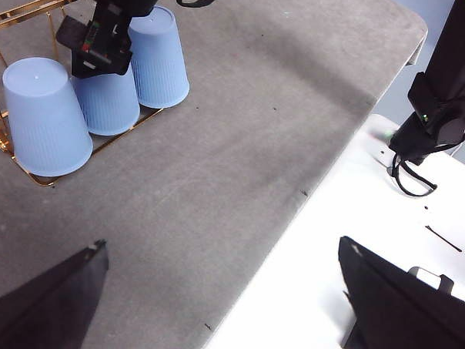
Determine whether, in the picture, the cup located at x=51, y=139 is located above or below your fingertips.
above
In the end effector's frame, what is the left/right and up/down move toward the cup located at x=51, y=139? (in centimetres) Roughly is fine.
17 centimetres left, 3 centimetres down
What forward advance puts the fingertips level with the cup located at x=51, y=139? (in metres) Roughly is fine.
approximately 0.24 metres
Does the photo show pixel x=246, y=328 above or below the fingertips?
below
